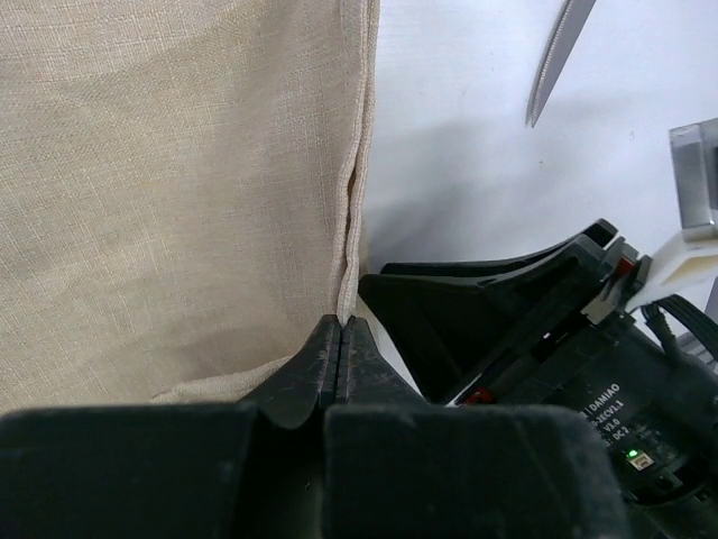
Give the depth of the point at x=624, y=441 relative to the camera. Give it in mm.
Somewhere near 164 mm.
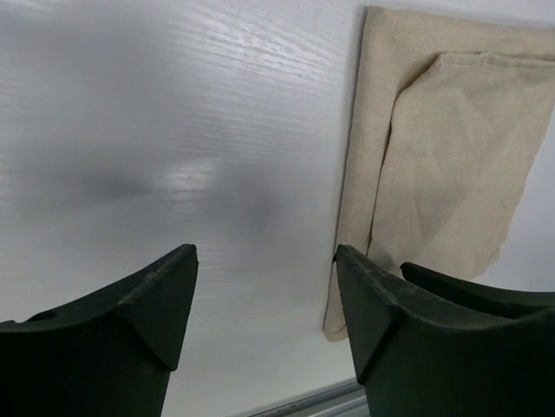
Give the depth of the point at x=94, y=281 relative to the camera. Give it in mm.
Somewhere near 180 mm.
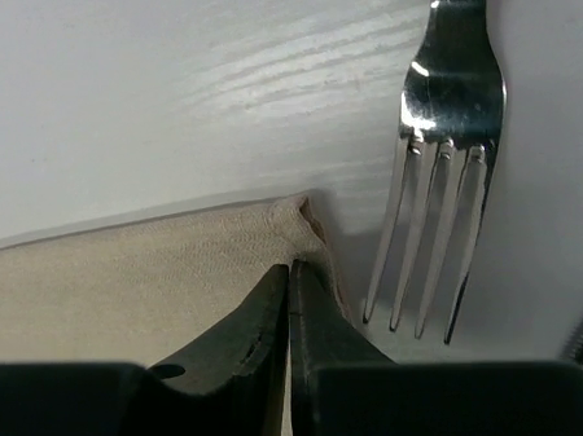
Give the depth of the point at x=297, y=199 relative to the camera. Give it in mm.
Somewhere near 142 mm.
